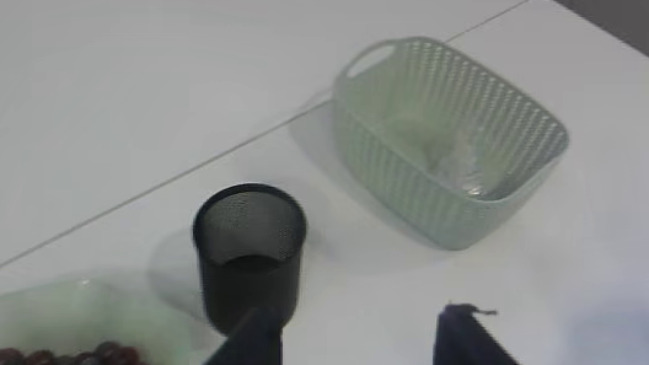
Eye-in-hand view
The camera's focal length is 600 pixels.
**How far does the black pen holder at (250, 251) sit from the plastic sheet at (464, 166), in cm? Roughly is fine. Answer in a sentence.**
A straight line from the plastic sheet at (464, 166) to the black pen holder at (250, 251) would be 24cm long.

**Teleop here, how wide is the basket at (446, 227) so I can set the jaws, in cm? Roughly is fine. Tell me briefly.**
The basket at (446, 227) is roughly 18cm across.

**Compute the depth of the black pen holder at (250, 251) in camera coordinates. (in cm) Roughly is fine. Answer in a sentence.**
Seen from the camera, the black pen holder at (250, 251) lies at a depth of 53cm.

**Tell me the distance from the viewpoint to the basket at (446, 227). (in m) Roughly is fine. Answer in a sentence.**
The distance from the camera to the basket at (446, 227) is 0.54m.

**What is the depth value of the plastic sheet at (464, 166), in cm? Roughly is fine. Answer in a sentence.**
The camera sees the plastic sheet at (464, 166) at a depth of 62cm.

